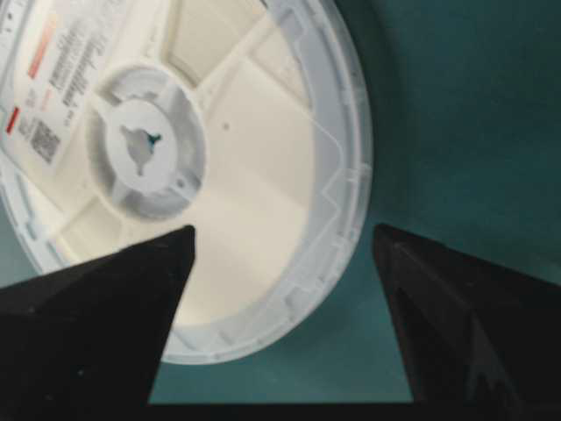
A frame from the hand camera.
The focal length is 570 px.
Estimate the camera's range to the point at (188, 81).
20 centimetres
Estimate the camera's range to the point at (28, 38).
24 centimetres
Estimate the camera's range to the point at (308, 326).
21 centimetres
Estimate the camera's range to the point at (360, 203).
19 centimetres
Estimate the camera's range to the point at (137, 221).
23 centimetres
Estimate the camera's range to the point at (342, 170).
18 centimetres
